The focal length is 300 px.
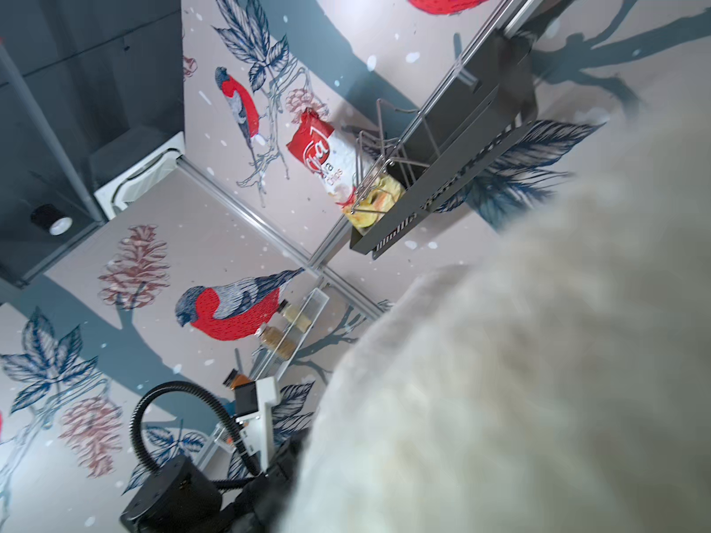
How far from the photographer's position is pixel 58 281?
801 millimetres

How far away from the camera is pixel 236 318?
94.1 cm

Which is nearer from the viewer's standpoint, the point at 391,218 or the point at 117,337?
the point at 391,218

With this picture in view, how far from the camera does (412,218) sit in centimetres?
55.0

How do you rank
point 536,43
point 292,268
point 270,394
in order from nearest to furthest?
point 270,394 → point 536,43 → point 292,268

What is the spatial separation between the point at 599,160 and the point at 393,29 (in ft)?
1.289

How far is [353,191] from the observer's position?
1.875 ft

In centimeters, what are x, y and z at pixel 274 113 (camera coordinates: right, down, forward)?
(-19.9, -35.0, 73.1)

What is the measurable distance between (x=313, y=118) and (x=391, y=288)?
0.615 metres

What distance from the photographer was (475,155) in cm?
39.9

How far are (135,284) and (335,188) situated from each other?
0.689m

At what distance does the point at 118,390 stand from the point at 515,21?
1.089 m

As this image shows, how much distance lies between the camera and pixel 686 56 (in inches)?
14.60

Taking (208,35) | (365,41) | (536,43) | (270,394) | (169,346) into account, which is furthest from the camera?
(169,346)

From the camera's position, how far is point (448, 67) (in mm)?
493

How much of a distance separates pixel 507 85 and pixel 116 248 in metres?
1.038

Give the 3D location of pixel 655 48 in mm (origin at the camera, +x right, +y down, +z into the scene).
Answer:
(381, -258, 378)

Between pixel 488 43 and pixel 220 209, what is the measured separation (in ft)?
2.939

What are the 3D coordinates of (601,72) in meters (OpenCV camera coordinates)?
(0.344, -0.253, 0.417)

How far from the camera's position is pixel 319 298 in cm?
105.2

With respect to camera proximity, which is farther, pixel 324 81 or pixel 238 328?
pixel 238 328

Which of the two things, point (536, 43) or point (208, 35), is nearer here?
point (536, 43)

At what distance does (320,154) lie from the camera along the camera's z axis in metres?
0.562
